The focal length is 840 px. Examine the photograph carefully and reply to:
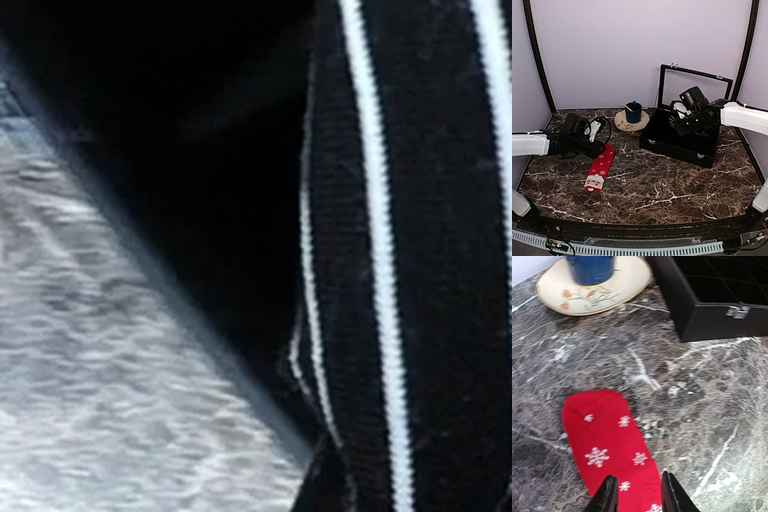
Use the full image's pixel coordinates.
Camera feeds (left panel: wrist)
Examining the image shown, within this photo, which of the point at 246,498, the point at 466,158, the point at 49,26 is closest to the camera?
the point at 466,158

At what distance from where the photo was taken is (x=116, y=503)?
10.08 inches

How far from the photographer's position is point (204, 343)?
170 mm

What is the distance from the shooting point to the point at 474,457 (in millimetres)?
67

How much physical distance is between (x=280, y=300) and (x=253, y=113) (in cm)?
4.4

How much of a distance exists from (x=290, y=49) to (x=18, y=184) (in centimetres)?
10.8

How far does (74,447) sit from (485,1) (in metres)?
0.226

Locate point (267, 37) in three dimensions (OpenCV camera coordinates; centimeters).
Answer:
(0.2, -5.2, 19.6)

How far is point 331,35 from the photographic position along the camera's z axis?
0.227 ft

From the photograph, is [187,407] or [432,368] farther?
[187,407]

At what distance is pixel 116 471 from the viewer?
0.256m

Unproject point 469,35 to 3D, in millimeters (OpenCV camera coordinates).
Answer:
(16, -17, 61)

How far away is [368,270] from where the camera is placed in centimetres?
6.8

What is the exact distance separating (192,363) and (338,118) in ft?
0.619

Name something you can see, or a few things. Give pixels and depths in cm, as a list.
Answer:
- black box (64, 45): 18.9 cm
- black sock (432, 145): 6.4 cm

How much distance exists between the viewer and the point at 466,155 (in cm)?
6.3

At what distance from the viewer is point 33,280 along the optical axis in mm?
258

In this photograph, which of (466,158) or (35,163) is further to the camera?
(35,163)
